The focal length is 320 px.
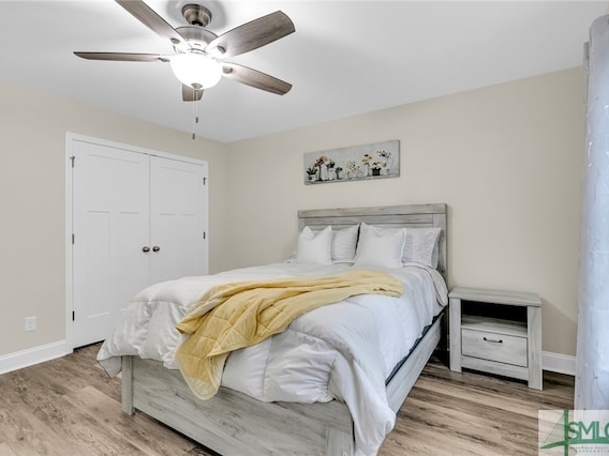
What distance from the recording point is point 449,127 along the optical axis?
2932mm

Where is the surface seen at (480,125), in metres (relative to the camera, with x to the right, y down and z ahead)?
(1.56, -0.90, 2.79)

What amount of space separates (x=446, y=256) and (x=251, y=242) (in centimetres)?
247

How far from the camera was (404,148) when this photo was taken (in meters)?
3.18

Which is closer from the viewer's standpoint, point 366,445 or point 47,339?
point 366,445

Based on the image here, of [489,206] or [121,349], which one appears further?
[489,206]

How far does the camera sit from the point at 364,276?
6.88 feet

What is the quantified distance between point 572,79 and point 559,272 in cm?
150

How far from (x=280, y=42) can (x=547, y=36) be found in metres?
1.75

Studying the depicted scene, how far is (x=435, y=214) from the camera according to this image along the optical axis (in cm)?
293

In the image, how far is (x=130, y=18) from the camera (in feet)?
6.16

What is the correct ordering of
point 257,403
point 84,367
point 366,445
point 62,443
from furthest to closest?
point 84,367 → point 62,443 → point 257,403 → point 366,445

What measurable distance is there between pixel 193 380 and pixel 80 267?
7.65 feet

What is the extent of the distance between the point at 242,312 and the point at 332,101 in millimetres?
2362

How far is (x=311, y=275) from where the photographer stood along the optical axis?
240 centimetres

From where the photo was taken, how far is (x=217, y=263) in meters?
4.46

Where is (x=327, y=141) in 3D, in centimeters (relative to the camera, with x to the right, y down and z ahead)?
(27, -100, 367)

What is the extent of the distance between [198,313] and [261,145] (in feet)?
10.1

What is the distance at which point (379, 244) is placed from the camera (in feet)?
9.14

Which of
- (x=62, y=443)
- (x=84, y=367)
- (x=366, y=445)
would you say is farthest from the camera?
(x=84, y=367)

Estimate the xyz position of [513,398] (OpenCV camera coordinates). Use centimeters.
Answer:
(138, 113, 208)

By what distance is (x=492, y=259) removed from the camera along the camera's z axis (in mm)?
2732

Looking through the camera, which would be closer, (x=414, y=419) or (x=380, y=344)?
(x=380, y=344)
